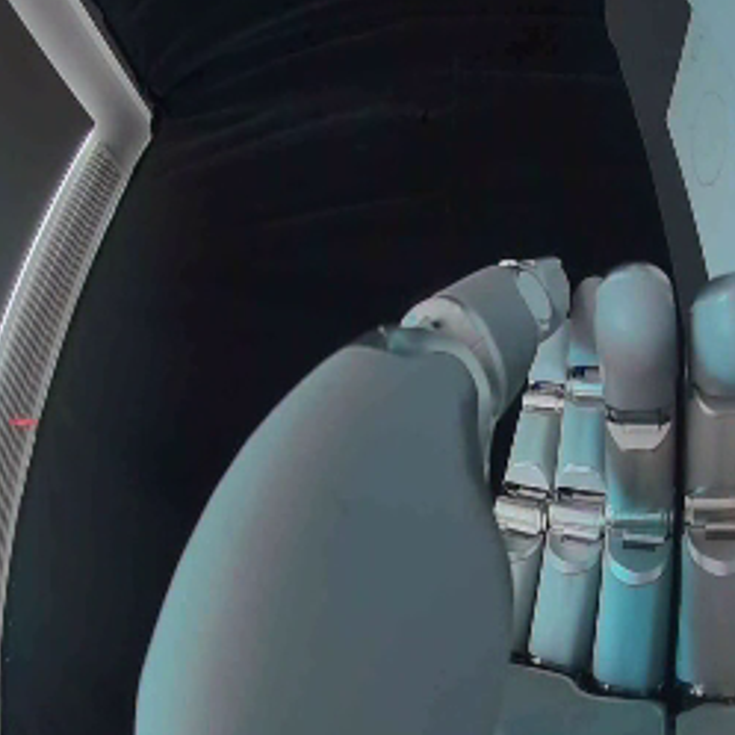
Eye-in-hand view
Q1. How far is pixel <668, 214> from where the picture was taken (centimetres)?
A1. 28.3 cm

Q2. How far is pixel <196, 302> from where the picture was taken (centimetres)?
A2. 96.8 cm

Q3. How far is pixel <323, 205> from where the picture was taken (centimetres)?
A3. 90.2 cm

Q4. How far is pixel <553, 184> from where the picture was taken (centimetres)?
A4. 71.9 cm

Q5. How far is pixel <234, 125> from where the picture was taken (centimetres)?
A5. 113.7 cm

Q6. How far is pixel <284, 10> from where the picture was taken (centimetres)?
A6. 112.0 cm

